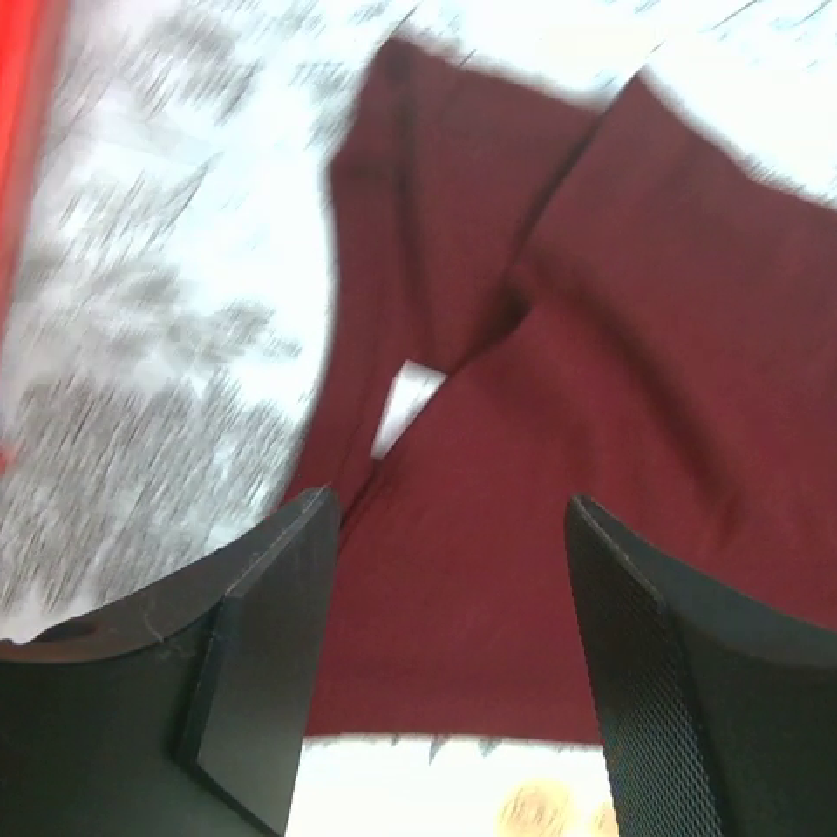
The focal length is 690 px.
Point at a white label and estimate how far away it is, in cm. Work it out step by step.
Position in the image: (417, 382)
Endpoints: (373, 439), (426, 368)
Apparent size = √((426 − 373)² + (439 − 368)²) = 89 px
Physical size ≈ 3.2 cm
Depth = focal length × physical size ÷ apparent size = 690 × 3.2 ÷ 89 = 24.8 cm
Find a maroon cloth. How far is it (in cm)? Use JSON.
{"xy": [776, 382], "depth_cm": 27.1}
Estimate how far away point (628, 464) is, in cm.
25.8
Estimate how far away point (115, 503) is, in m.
0.226
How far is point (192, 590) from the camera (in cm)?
8.8
